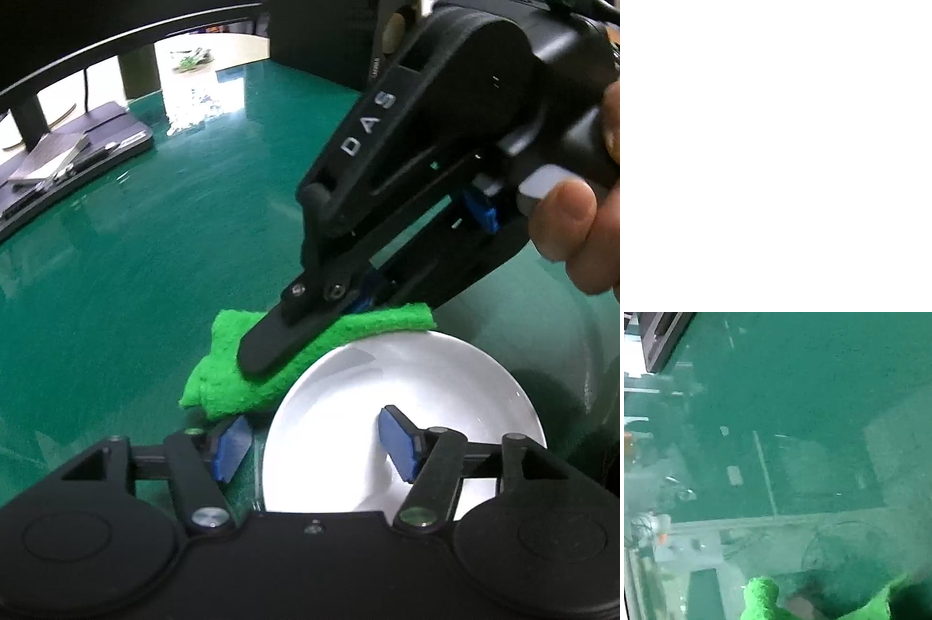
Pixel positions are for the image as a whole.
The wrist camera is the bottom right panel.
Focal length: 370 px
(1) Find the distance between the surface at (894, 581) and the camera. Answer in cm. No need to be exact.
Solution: Its depth is about 15 centimeters.
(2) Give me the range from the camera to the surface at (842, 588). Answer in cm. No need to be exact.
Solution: 18 centimeters, roughly.
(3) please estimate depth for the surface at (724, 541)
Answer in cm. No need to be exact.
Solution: About 27 centimeters.
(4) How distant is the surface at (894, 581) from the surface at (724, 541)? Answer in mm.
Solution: 150 millimeters or so.
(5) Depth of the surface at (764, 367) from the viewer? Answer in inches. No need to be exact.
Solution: It's roughly 9 inches from the lens.
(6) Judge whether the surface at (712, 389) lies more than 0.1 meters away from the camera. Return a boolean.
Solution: true
